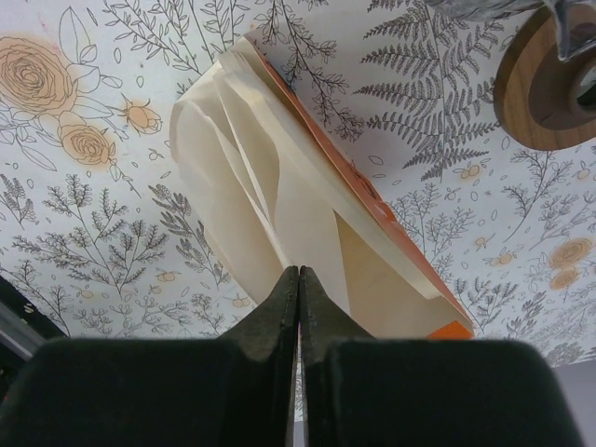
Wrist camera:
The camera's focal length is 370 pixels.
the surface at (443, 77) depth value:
22 cm
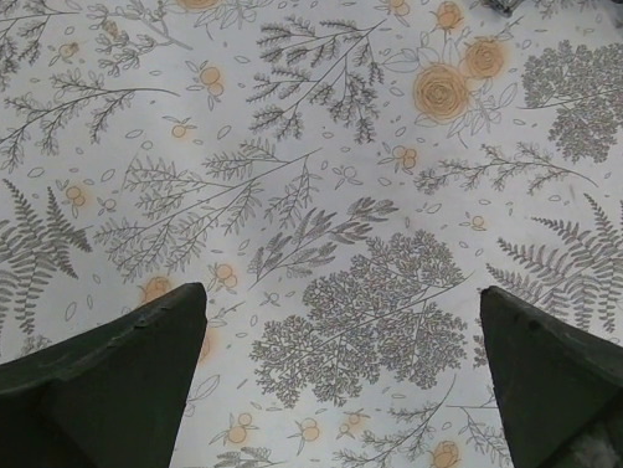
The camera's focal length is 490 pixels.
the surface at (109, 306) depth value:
32 cm
